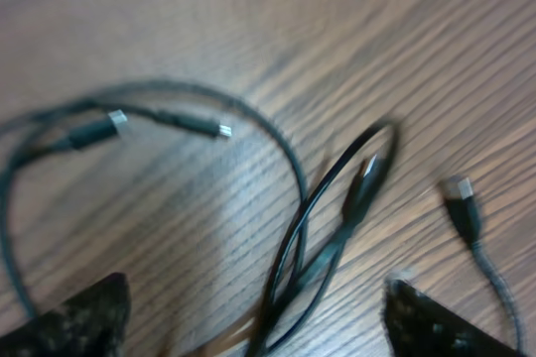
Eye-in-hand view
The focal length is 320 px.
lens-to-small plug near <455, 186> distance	209 mm
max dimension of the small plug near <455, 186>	46 mm
